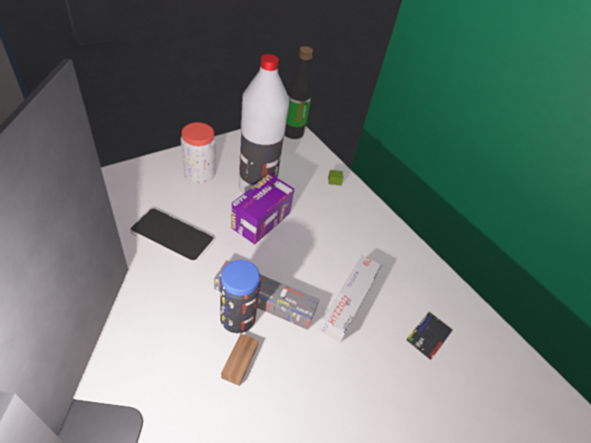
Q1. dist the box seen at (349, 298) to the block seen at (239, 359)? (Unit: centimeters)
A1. 22.3

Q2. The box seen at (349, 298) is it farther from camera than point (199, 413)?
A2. yes

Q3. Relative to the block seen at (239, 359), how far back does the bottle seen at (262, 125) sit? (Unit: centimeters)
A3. 12.8

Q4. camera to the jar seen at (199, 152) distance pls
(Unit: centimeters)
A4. 88.2

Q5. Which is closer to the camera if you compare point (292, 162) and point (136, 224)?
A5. point (136, 224)

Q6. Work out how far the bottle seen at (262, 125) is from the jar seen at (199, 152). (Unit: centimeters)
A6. 16.7

